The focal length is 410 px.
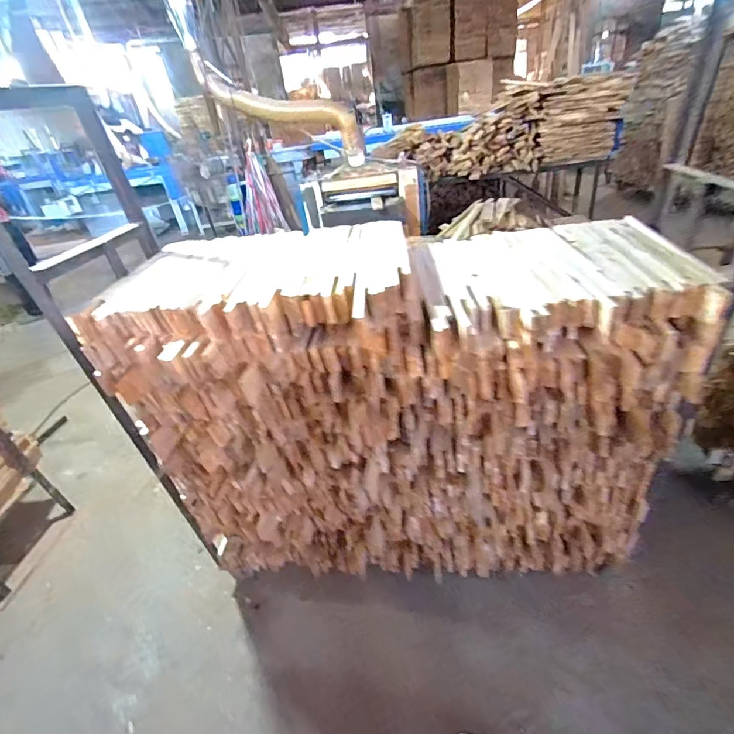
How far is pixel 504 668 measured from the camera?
4.073ft

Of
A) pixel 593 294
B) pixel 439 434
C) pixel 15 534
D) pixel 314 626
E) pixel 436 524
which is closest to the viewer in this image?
pixel 593 294

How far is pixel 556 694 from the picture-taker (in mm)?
1160

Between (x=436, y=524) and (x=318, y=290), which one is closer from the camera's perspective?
(x=318, y=290)

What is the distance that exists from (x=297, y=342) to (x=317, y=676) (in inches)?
43.48

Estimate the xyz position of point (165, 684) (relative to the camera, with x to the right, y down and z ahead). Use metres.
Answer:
(-0.667, 1.057, 1.318)

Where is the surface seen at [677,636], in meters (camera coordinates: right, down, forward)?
(0.957, 0.833, 1.169)

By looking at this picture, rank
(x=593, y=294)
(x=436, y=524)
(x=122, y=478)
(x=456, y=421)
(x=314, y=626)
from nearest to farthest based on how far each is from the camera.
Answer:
(x=593, y=294)
(x=456, y=421)
(x=436, y=524)
(x=314, y=626)
(x=122, y=478)

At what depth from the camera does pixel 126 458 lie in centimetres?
218.8

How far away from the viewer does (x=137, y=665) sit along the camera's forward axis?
1.411 meters

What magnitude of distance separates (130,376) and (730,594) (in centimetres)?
227.9

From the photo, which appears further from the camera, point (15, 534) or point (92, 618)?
point (15, 534)

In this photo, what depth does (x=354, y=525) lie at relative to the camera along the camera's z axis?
128.8 centimetres

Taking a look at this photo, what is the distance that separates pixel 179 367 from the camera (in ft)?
2.930

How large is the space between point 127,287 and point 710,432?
6.372 ft

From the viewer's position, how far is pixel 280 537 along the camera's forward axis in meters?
1.273

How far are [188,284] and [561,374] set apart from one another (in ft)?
3.028

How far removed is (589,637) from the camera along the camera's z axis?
1.209 metres

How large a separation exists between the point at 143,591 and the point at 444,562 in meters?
1.225

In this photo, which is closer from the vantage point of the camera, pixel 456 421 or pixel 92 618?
pixel 456 421

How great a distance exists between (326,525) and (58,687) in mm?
1111

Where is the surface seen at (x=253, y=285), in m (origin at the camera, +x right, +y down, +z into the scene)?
(-0.261, -0.183, 0.962)

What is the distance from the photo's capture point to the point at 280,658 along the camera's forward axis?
1336mm
